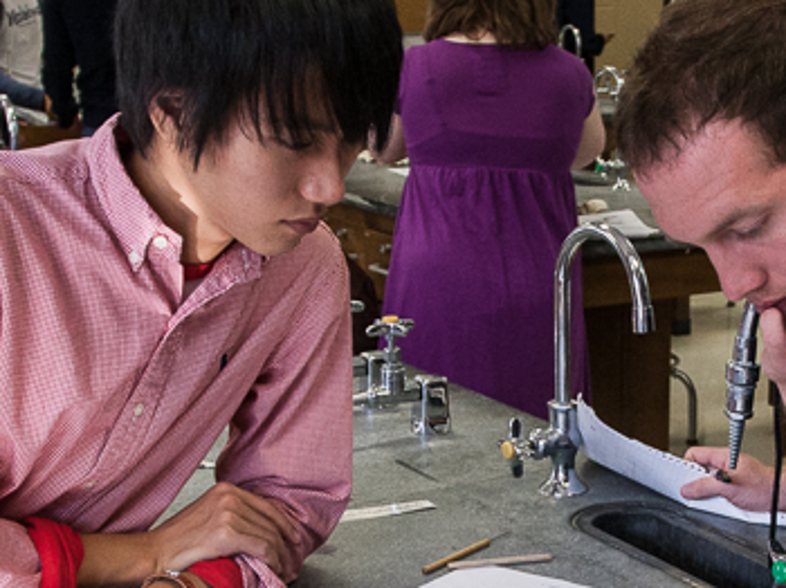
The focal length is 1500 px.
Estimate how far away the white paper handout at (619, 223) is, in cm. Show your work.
Edges: (580, 215), (657, 234)
Actual size ≈ 20.7 cm
Size in the image = √((657 - 580)² + (234 - 215)²) = 79 px
Depth = focal length × actual size / size in the image = 1500 × 20.7 / 79 = 393.0 cm
